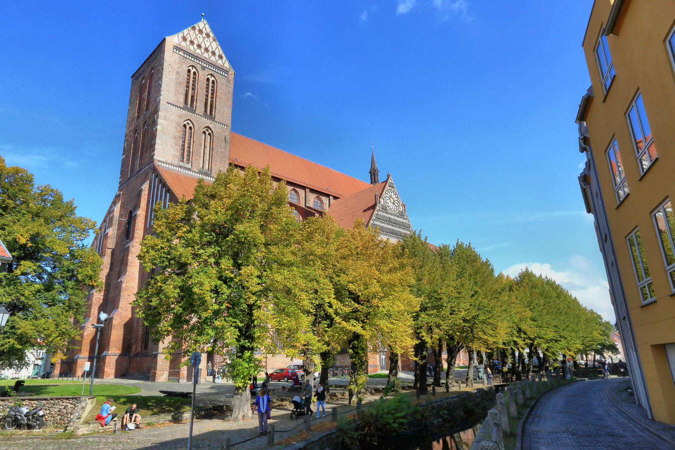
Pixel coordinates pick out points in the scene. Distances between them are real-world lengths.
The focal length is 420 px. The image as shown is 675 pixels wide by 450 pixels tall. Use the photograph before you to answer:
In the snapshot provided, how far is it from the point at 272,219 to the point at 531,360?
31992mm

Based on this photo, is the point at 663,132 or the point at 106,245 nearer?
the point at 663,132

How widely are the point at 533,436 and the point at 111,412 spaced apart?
1388 cm

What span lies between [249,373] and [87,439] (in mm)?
5068

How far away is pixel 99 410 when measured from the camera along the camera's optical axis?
1703cm

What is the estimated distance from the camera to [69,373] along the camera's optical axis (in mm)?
34312

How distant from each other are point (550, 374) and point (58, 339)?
1162 inches

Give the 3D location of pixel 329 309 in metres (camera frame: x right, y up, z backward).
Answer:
(-0.33, -3.64, -18.17)

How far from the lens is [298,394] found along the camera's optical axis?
2272 centimetres

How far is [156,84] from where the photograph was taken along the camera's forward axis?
40969mm

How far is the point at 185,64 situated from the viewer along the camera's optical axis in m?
42.6

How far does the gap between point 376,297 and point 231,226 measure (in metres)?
7.08

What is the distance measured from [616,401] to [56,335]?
24312mm

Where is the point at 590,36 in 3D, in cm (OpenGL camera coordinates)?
(796, 594, -1330)

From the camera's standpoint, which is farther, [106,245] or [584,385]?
[106,245]

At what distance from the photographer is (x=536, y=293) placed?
3856 centimetres

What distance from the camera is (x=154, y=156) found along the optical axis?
125 feet

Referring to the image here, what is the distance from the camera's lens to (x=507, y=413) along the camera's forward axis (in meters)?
12.7

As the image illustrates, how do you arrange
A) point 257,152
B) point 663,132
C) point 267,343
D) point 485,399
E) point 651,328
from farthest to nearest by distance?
point 257,152 → point 485,399 → point 267,343 → point 651,328 → point 663,132

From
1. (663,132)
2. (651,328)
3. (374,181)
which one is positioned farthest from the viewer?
(374,181)

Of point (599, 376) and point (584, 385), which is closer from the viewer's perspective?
point (584, 385)

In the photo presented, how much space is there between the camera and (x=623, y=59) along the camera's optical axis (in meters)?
10.5

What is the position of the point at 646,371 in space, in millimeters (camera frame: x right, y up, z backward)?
(8497, -4039, -11633)
